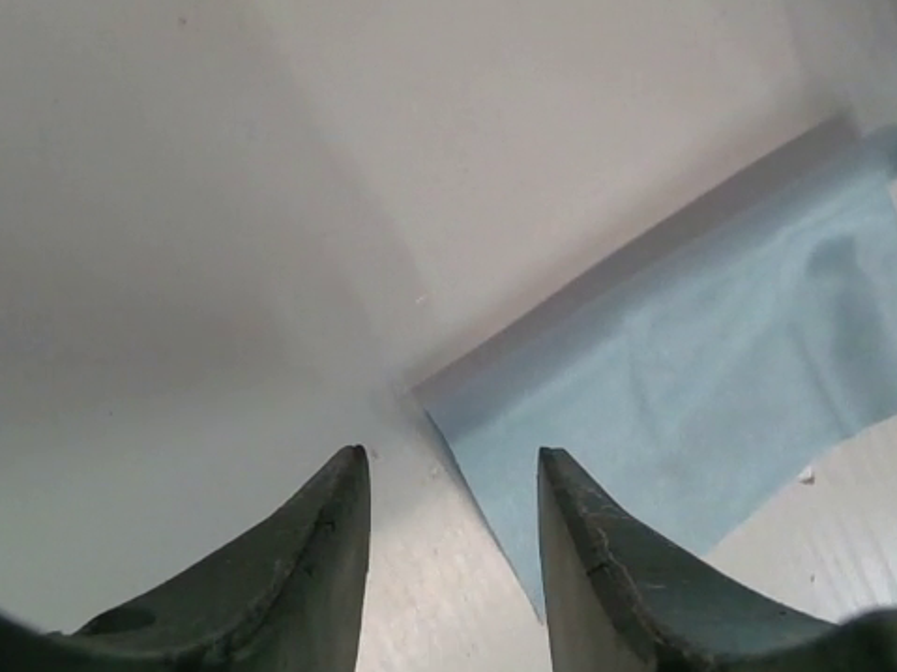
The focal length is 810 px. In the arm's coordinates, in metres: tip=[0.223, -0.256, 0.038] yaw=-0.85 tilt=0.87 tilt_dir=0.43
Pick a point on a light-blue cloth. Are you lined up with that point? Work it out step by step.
Light-blue cloth: pixel (706, 367)
Spot straight below the gripper: (408, 443)
Gap right in the image ≈ 0.076 m
Gap up in the image ≈ 0.016 m
Image right, in the arm's axes = (cos(yaw), sin(yaw)) = (cos(-0.85), sin(-0.85)) = (0.660, -0.751)
Image up, in the arm's axes = (-sin(yaw), cos(yaw)) = (0.751, 0.660)
Move = gap right · image right + gap up · image up = 0.076 · (0.660, -0.751) + 0.016 · (0.751, 0.660) = (0.062, -0.047) m
Goal = tip + move = (0.223, -0.256) + (0.062, -0.047) = (0.285, -0.303) m
Distance to move = √(0.062² + (-0.047)²) = 0.078 m
Lined up (within 0.02 m)? 0.078 ≥ 0.02, so no
